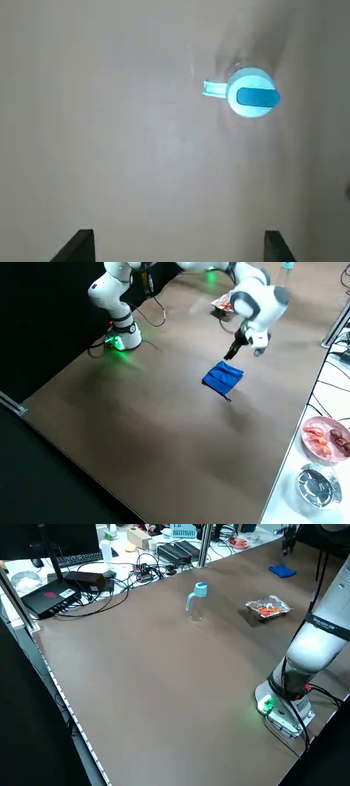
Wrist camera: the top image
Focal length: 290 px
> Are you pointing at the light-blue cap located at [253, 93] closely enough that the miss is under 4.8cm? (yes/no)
no
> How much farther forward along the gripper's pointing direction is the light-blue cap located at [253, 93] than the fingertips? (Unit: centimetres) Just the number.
21.4
